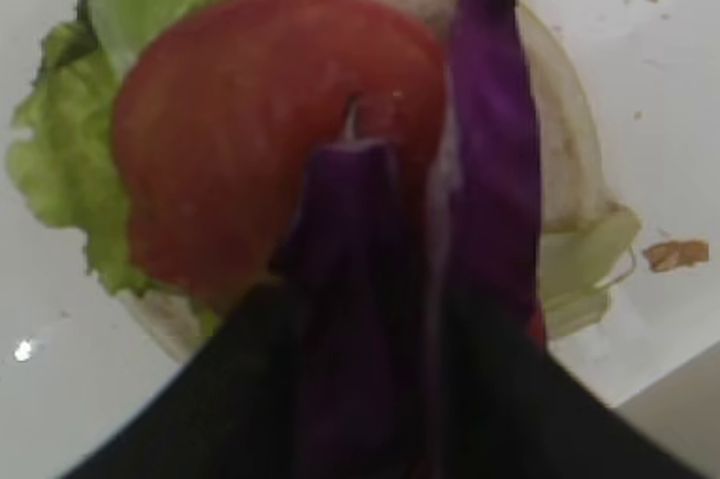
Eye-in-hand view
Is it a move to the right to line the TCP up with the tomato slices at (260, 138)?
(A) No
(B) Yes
(A)
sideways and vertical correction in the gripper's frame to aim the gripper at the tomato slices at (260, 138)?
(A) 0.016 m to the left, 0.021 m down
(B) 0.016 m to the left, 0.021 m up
(B)
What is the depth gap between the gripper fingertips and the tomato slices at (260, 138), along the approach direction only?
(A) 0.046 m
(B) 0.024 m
(B)
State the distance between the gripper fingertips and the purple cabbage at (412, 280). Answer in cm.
1.4 cm
